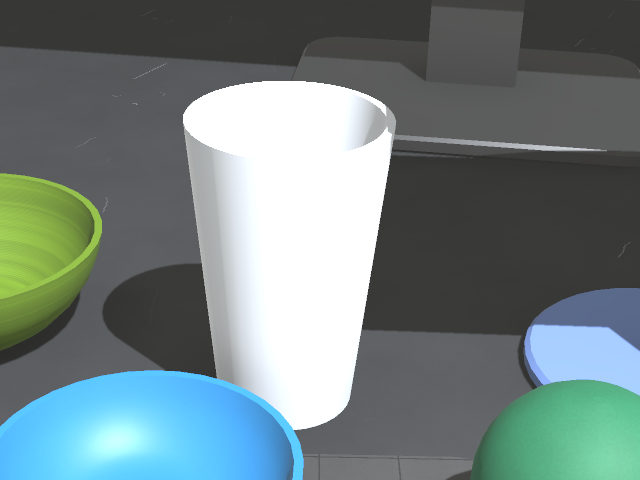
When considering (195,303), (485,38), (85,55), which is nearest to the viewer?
(195,303)

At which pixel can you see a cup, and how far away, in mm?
[288,234], 374 mm

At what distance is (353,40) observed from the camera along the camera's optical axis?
786mm

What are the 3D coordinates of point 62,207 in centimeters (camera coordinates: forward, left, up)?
(49.8, 11.0, 1.4)

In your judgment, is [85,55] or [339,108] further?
[85,55]

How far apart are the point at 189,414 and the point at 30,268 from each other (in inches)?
5.41

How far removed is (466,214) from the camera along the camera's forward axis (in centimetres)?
58.1

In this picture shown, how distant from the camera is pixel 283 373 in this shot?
0.406m

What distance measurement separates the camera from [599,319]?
480 millimetres

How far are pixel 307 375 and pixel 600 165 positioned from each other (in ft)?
0.953

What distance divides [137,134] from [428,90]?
0.586 ft

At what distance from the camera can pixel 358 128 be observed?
415mm

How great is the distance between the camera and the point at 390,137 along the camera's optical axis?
14.96 inches

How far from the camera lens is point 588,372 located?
1.462 feet

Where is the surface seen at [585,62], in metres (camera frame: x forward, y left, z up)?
(0.760, -0.174, 0.116)

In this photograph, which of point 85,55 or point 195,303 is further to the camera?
point 85,55

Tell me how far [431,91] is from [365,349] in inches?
10.83

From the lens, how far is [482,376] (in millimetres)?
455
